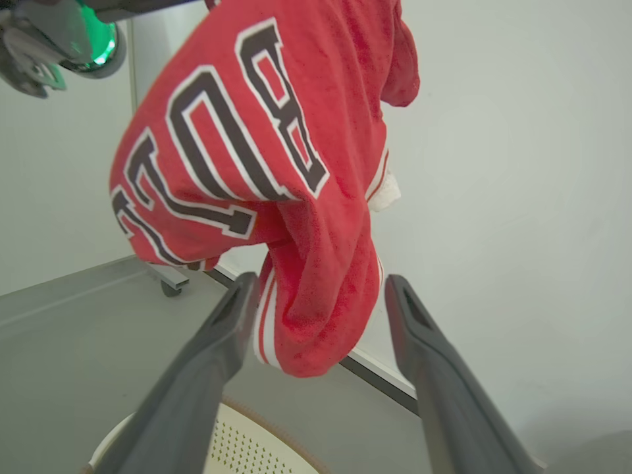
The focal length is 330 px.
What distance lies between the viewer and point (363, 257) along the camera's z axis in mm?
131

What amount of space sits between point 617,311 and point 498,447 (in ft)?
1.713

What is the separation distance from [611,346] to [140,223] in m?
0.591

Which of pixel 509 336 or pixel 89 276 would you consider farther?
pixel 89 276

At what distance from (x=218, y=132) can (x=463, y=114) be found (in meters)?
0.476

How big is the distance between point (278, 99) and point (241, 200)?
0.117 feet

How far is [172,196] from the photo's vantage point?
4.21 inches

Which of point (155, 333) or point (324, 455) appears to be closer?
point (324, 455)

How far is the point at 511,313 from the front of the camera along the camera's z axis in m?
0.497

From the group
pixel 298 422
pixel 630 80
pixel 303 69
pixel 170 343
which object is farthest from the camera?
pixel 170 343

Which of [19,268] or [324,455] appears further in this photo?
[19,268]

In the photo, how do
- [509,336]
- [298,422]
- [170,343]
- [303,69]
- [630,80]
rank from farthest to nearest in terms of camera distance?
[170,343] > [298,422] > [509,336] > [630,80] > [303,69]

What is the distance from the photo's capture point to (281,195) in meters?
0.099

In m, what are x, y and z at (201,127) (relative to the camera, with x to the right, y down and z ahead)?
(-0.035, -0.034, 0.103)

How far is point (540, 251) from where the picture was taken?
454mm

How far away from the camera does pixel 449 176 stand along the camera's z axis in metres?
0.513

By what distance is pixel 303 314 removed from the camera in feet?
0.395

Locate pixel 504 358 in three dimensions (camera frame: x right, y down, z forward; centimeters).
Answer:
(32.2, 20.7, 52.0)

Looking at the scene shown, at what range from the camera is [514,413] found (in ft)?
1.732

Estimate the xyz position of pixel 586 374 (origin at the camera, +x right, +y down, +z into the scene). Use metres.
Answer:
(0.409, 0.207, 0.447)

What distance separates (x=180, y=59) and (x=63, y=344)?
89.8cm

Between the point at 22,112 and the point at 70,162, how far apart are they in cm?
11.9

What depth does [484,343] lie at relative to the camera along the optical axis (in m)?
0.536
